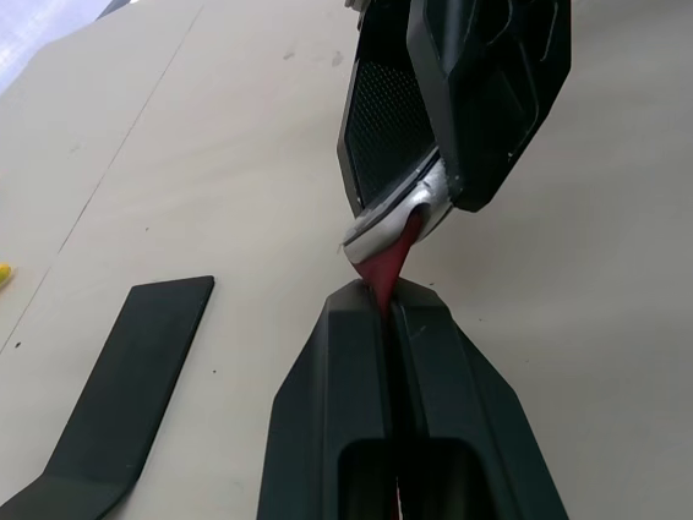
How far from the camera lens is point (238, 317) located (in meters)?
0.249

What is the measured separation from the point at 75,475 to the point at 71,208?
0.258m

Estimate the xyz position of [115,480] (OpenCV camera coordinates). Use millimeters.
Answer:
(-103, 98, 212)

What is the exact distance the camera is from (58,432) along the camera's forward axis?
25.0cm

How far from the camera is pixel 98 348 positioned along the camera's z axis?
0.279 m

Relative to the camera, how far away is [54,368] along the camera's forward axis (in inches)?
11.32

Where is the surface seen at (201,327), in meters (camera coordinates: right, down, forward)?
(-0.078, 0.036, 0.257)

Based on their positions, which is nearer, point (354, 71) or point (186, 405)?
point (354, 71)

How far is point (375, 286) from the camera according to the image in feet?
0.268

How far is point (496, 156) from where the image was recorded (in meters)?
0.078

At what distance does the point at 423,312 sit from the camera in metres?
0.074

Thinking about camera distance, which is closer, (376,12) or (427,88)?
(427,88)

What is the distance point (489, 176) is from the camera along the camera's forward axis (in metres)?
0.077

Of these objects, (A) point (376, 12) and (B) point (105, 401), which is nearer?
(A) point (376, 12)

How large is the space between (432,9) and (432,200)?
1.21 inches

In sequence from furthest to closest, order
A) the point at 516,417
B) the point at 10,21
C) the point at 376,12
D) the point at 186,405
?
the point at 10,21 > the point at 186,405 > the point at 376,12 > the point at 516,417

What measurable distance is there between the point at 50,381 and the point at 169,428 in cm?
10.9

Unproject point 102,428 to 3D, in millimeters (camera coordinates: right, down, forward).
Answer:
(-122, 84, 237)

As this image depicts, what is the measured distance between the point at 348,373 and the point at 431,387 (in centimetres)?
1.1

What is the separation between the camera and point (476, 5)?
7.4 centimetres

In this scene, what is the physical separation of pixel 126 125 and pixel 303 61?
0.202 m

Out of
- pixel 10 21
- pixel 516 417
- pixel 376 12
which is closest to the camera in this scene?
pixel 516 417

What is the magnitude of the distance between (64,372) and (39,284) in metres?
0.114
